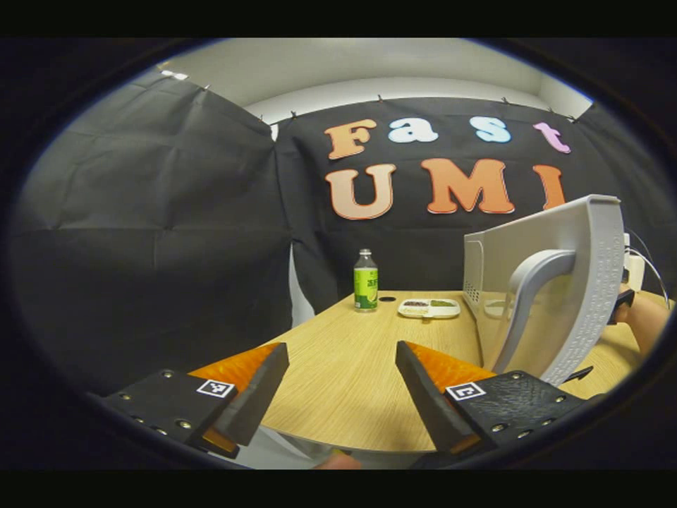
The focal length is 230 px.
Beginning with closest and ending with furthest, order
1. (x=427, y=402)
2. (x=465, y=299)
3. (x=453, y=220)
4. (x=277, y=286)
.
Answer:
(x=427, y=402)
(x=465, y=299)
(x=453, y=220)
(x=277, y=286)

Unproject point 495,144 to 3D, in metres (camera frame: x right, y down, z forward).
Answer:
(0.684, -0.547, 0.698)

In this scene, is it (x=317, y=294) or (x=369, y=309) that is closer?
(x=369, y=309)

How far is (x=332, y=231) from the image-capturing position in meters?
1.089

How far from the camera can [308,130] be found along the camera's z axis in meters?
1.131

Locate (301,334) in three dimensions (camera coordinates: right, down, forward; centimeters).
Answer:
(-8.9, 21.7, 50.3)

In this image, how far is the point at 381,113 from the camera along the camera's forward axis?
0.972m

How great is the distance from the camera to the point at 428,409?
75mm

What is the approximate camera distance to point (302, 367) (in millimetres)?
338

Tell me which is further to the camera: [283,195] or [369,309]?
[283,195]

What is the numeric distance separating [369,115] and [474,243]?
988 mm

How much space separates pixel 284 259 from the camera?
1214 mm

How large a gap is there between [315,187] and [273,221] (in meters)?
0.303

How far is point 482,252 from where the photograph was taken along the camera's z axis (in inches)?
15.48

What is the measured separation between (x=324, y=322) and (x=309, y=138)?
110.7 centimetres

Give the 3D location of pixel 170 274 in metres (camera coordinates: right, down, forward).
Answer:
(-0.543, 0.073, 0.579)

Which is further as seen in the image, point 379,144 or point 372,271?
point 379,144

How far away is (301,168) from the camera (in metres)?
1.185

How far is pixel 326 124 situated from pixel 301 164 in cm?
31.5

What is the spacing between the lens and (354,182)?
102.9 centimetres

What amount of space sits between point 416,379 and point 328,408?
0.193 metres

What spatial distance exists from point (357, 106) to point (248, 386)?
1.401 metres

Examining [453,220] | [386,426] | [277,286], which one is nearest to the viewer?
[386,426]
